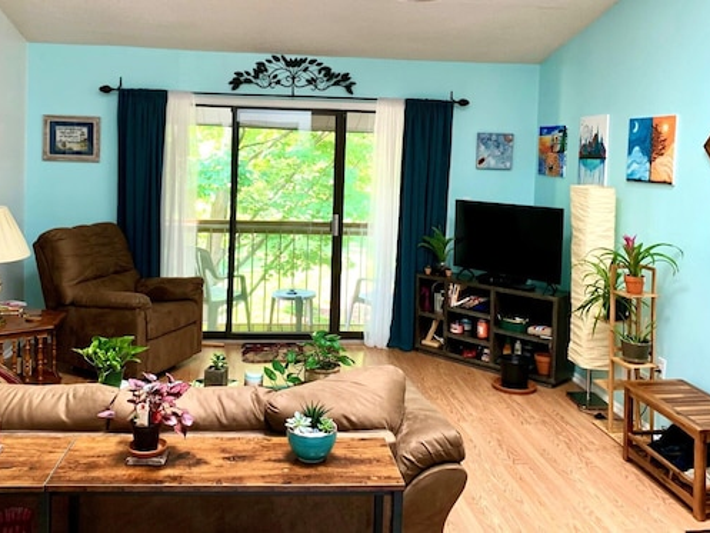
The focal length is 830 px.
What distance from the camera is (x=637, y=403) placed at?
4.37 metres

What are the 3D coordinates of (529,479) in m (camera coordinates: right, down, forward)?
(0.83, 1.02, 4.00)

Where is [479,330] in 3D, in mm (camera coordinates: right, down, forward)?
(917, 476, 6180)

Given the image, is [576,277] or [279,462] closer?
[279,462]

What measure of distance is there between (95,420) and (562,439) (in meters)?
2.94

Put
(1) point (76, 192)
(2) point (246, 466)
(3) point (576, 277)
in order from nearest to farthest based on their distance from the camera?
(2) point (246, 466), (3) point (576, 277), (1) point (76, 192)

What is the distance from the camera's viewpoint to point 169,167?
20.9ft

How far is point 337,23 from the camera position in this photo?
5.83 metres

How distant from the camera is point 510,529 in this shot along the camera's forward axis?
344 centimetres

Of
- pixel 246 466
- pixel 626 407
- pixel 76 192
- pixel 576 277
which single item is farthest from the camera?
pixel 76 192

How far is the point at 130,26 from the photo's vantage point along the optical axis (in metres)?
5.85

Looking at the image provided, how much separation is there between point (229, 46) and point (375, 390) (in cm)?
430

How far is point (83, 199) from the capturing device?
641 cm

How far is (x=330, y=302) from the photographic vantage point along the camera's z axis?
6846mm

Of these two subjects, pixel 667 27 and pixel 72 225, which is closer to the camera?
pixel 667 27

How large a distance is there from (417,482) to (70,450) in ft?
3.39

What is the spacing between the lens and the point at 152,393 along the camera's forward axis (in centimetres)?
223

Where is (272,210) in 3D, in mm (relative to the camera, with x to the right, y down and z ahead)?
(-671, -451, 6679)

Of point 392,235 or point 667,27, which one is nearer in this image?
point 667,27

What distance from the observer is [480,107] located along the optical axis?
6.72m

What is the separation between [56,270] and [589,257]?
3425 mm

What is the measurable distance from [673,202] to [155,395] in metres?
3.31

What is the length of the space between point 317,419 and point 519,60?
16.3ft
